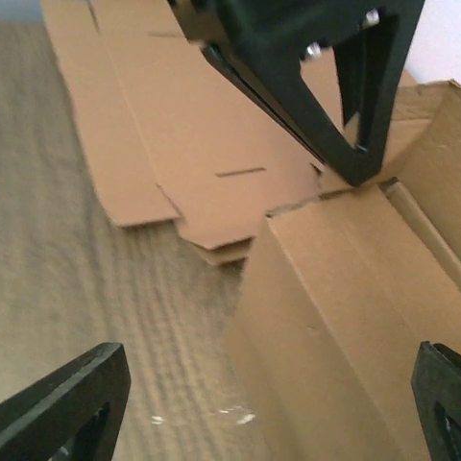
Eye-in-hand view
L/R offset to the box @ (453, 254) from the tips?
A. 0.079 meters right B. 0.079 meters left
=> A
